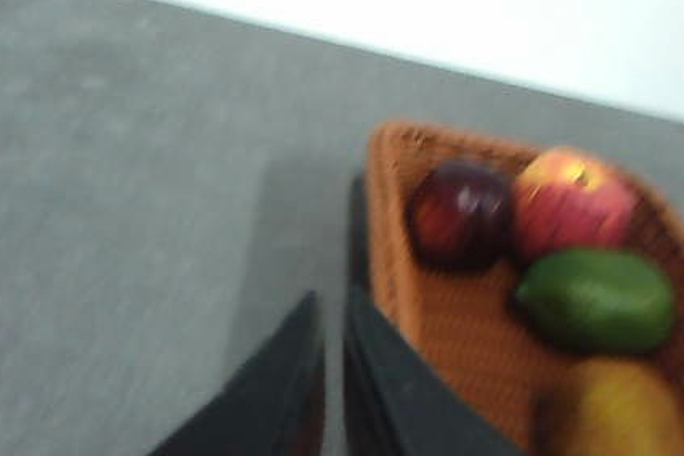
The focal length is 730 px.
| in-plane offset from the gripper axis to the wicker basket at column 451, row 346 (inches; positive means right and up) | (2, -6) |
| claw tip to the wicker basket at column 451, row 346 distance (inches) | 11 |
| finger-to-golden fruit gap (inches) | 9 |
